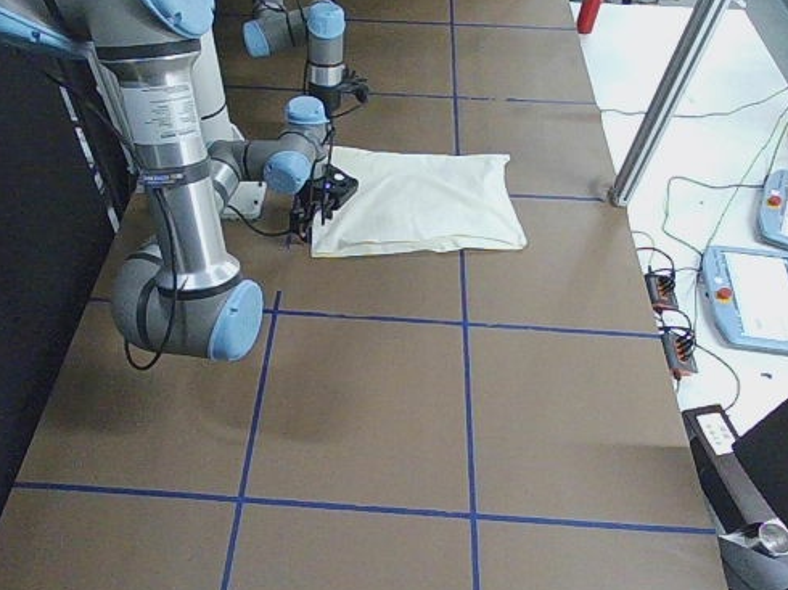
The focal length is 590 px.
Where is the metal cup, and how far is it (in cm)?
(775, 539), 106.0 cm
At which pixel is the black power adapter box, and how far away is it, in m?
(734, 499), 1.067 m
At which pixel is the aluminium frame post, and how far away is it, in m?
(692, 53), 1.115 m
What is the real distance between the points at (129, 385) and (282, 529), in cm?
42.0
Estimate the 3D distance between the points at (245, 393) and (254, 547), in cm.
29.1
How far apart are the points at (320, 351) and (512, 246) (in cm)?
51.5
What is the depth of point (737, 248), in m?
1.478
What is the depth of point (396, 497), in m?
1.022
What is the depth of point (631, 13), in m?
2.181
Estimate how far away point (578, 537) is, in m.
0.982
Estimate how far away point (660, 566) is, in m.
0.957
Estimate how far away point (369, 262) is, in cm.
133.1
